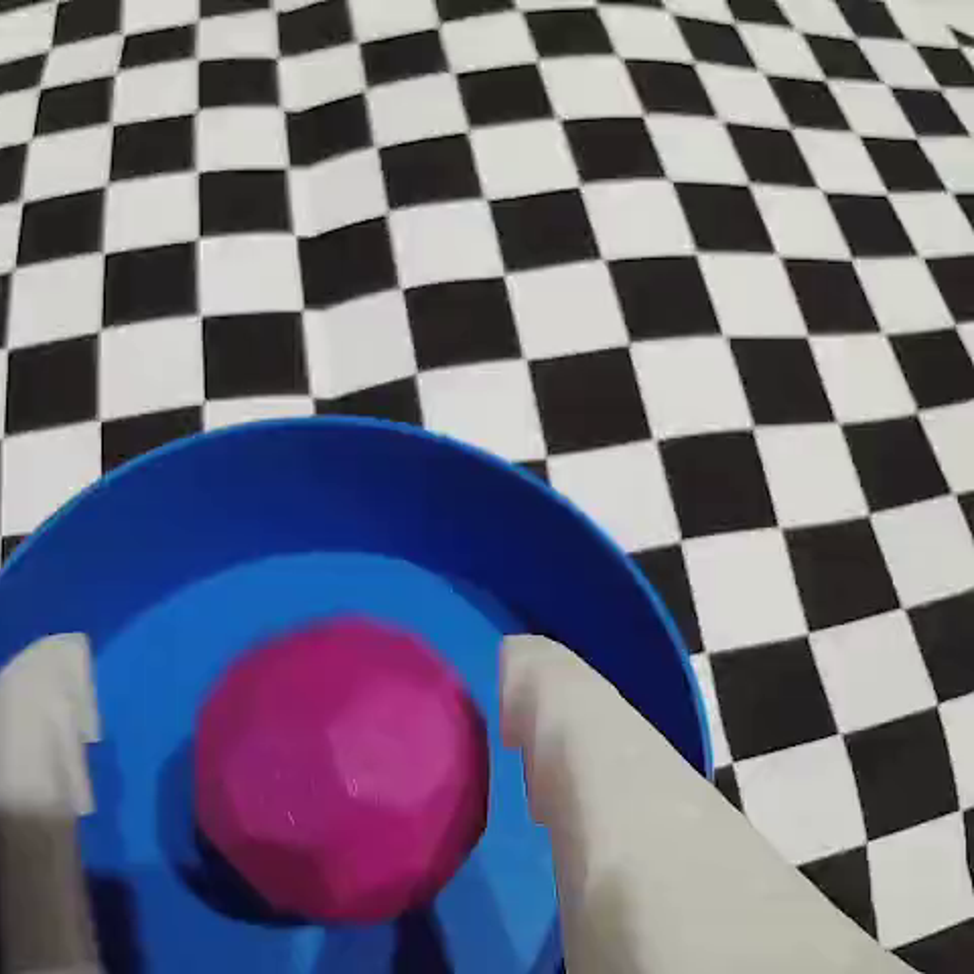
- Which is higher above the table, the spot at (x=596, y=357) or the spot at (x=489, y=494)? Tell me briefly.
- The spot at (x=489, y=494) is higher.
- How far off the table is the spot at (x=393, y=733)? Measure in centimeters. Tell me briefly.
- Its height is 5 cm.
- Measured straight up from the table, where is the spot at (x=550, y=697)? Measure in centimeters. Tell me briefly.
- Its height is 7 cm.
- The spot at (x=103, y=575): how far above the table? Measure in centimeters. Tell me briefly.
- Its height is 2 cm.
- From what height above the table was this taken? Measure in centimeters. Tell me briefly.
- The camera is at 17 cm.
